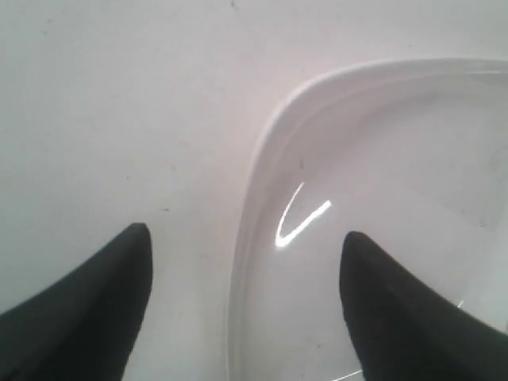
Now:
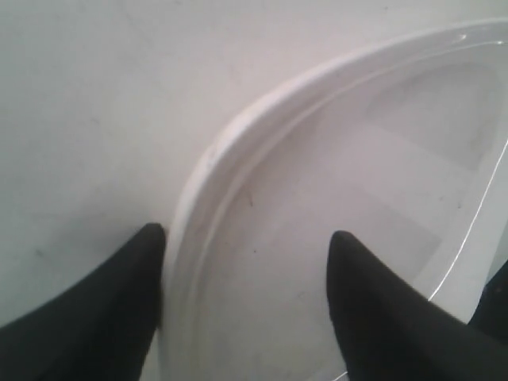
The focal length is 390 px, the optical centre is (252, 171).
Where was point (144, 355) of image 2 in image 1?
on the gripper
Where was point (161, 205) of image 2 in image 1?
[249, 155]
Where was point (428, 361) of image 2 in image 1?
on the gripper
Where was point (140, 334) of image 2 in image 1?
on the gripper
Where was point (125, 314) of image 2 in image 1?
on the gripper
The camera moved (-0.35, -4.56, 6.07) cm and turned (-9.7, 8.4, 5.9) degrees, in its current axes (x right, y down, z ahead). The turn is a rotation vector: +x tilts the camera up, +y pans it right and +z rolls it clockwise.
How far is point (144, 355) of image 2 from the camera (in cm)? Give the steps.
In image 1: it moves with the camera, so can't triangulate
Estimated depth ≈ 9.4 cm
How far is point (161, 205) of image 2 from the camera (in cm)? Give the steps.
In image 1: (249, 155)
Lens distortion: small
Without the rotation = (249, 155) rotated by (9.7, -8.4, -5.9) degrees = (185, 91)
Shift in y = 91 - 205 = -114 px
Pixels from centre = 91 - 171 = -80 px
Depth = (focal length × move down - pixels from centre × move ahead) / shift = (390 × (-4.56) - (-80) × 6.07) / (-114) = (-1778.4 - (-485.6)) / (-114) = -1292.8 / (-114) = 11.3 cm
